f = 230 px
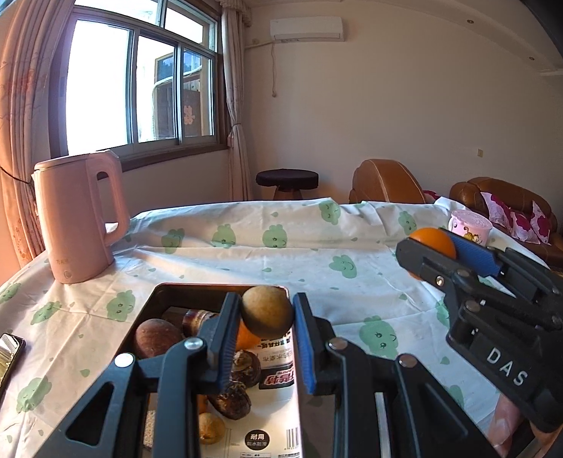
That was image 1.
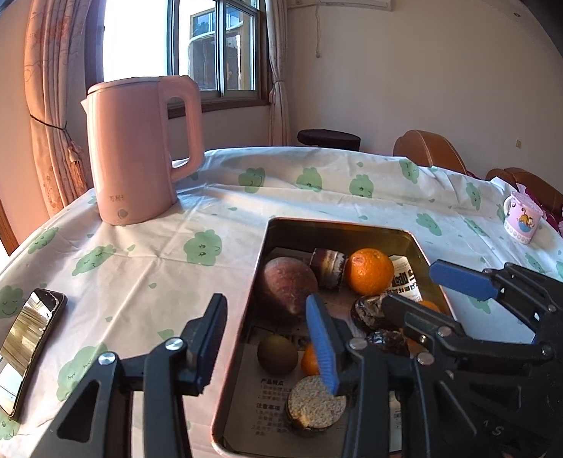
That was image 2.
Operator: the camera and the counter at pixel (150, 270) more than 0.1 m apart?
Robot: Yes
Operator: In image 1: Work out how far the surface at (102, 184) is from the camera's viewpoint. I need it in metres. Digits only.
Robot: 0.93
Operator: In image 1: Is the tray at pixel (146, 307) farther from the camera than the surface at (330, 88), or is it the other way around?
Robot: surface at (330, 88)
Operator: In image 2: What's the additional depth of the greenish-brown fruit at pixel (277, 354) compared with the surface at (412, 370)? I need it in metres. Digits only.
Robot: 0.06
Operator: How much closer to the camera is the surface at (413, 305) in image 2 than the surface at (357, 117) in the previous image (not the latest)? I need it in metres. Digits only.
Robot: 2.08
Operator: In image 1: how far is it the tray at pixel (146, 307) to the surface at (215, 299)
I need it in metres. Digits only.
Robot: 0.08
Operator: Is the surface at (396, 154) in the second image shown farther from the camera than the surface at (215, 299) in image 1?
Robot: Yes
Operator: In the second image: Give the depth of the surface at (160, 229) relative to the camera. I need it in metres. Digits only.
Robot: 0.28
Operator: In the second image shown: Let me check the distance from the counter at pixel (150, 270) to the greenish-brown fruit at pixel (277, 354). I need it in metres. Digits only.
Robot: 0.16
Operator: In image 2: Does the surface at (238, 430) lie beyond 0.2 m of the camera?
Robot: No
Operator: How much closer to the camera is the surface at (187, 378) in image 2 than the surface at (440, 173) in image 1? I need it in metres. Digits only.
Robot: 2.09
